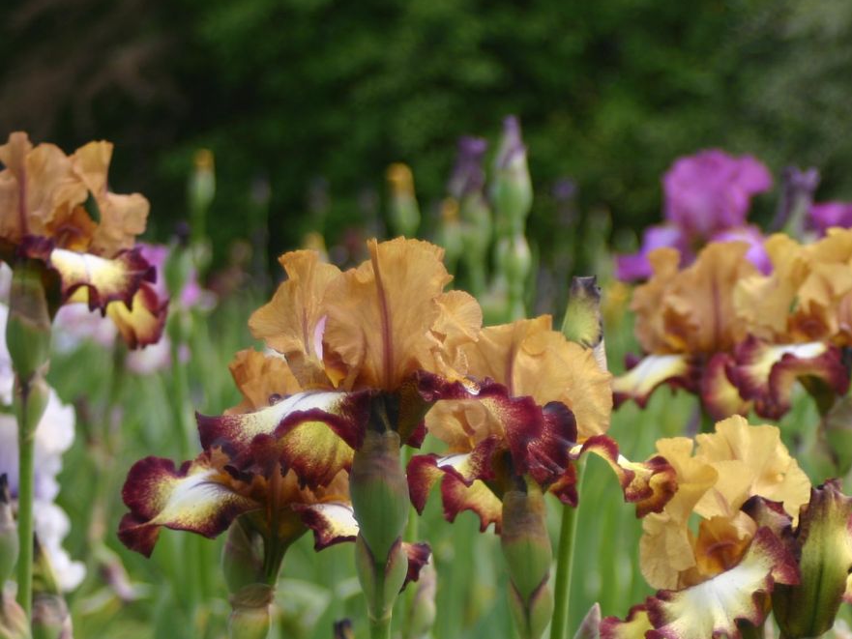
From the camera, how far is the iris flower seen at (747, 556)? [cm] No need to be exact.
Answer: roughly 69 cm
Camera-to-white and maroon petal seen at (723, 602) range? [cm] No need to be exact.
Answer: roughly 68 cm
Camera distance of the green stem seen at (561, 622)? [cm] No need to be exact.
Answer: roughly 77 cm
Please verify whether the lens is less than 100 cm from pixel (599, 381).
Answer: yes
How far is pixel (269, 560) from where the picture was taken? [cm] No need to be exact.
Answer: roughly 75 cm
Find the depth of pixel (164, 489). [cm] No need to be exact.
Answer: roughly 74 cm
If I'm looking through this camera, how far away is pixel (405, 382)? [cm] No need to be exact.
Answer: roughly 67 cm
